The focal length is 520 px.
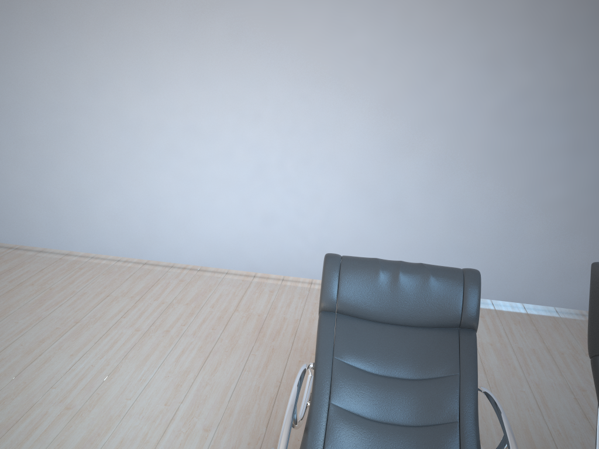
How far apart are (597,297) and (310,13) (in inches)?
113

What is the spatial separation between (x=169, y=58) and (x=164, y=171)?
900mm

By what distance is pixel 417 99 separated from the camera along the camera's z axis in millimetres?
3845

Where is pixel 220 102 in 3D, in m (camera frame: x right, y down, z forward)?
(-0.62, -0.96, 4.07)

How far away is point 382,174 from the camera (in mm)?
4054

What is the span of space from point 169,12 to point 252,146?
1.18m

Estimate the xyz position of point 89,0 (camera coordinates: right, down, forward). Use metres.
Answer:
(-1.62, -1.72, 3.99)

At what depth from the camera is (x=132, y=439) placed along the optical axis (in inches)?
101

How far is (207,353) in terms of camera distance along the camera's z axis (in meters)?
3.33

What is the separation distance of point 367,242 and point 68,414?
2.48 meters

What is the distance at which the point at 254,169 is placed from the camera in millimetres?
4199

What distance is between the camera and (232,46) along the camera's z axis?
3932 mm

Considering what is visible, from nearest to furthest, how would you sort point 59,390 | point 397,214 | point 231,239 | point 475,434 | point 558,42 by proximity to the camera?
point 475,434, point 59,390, point 558,42, point 397,214, point 231,239

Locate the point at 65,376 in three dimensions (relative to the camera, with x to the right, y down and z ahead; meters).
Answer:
(-1.37, 0.88, 3.02)

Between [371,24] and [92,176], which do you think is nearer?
[371,24]

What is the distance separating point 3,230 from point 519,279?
14.8 ft

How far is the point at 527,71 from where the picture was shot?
3.68 metres

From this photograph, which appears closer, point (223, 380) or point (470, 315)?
point (470, 315)

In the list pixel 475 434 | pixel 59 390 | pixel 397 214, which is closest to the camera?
pixel 475 434

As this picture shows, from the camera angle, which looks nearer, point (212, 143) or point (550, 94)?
point (550, 94)

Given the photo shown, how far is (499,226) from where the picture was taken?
4041mm

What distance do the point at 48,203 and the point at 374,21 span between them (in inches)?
124

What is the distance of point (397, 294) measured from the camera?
94.1 inches
